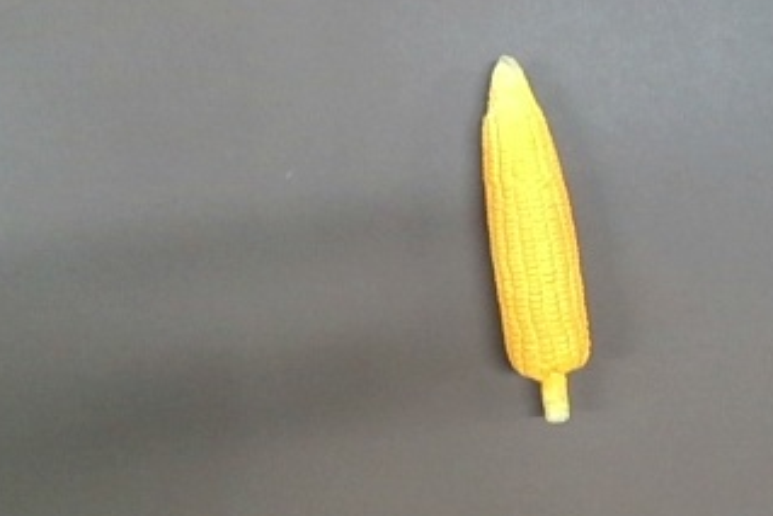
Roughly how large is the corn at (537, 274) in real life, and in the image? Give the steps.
Actual size ≈ 20.8 cm
Endpoints: (507, 59), (559, 423)
Size in pixels = √((559 - 507)² + (423 - 59)²) = 368 px
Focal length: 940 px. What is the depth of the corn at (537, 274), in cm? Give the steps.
Distance from the camera = focal length · actual size / size in pixels = 940 · 20.8 / 368 = 53.1 cm
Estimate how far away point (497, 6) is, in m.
0.540
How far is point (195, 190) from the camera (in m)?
0.551
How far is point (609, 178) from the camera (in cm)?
55.0
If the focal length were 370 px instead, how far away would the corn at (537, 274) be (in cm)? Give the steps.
Distance from the camera = focal length · actual size / size in pixels = 370 · 20.8 / 368 = 20.9 cm
